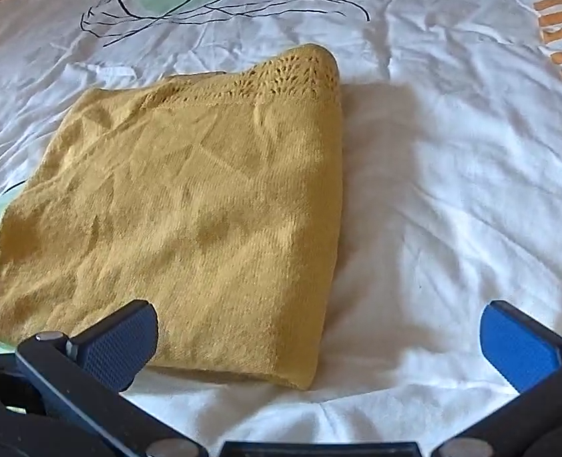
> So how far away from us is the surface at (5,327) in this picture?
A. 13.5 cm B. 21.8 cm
B
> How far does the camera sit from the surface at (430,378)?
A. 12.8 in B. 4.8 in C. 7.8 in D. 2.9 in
C
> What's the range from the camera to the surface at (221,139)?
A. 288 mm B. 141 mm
A
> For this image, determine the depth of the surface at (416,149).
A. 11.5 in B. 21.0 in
A
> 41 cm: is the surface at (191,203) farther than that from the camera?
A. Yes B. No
B
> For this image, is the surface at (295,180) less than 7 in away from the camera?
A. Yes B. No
B
